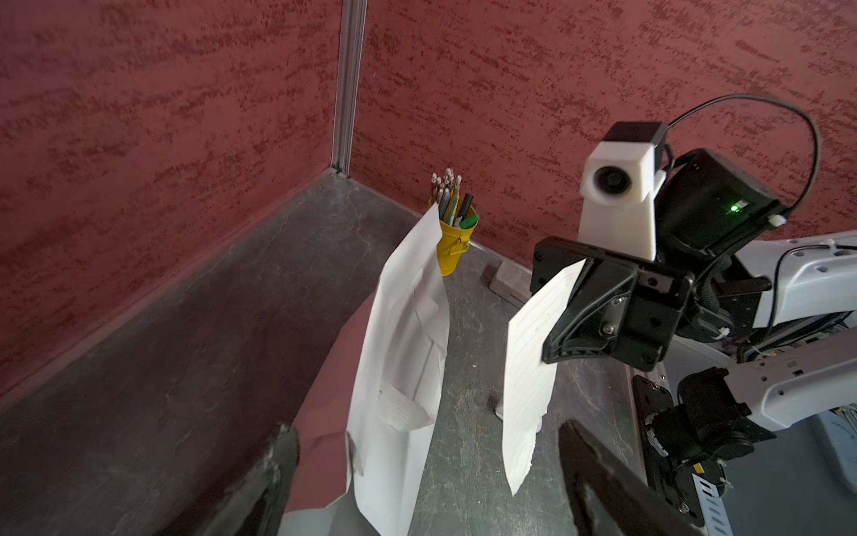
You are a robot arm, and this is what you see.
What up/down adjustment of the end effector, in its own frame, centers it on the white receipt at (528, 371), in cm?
3.7 cm down
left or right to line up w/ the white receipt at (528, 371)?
Right
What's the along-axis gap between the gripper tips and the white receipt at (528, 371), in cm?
6.3 cm
